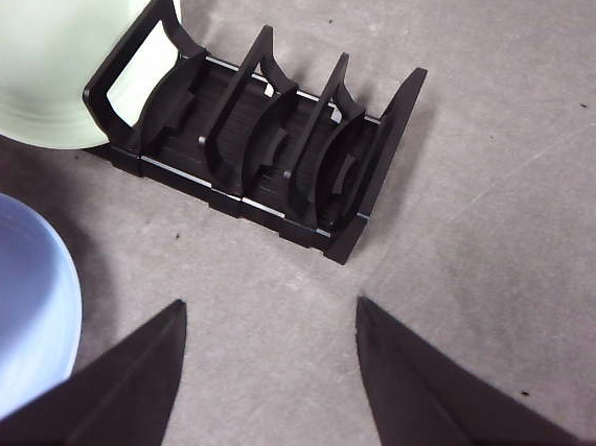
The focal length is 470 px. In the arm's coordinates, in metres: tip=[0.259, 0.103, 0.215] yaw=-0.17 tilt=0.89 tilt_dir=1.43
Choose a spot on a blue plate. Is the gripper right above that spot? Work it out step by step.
Blue plate: pixel (4, 307)
Going straight down, the gripper lands at: (275, 405)
Offset right in the image: about -0.176 m
Offset up in the image: about 0.054 m
Image right, in the arm's axes = (cos(yaw), sin(yaw)) = (cos(-0.17), sin(-0.17)) = (0.986, -0.169)
Image up, in the arm's axes = (-sin(yaw), cos(yaw)) = (0.169, 0.986)
Move = offset right * image right + offset up * image up = -0.176 * (0.986, -0.169) + 0.054 * (0.169, 0.986) = (-0.164, 0.083) m
New position = tip + move = (0.259, 0.103) + (-0.164, 0.083) = (0.095, 0.186) m
Length of the move = sqrt((-0.164)^2 + 0.083^2) = 0.184 m
Lined up (within 0.02 m)? 0.184 >= 0.02, so no
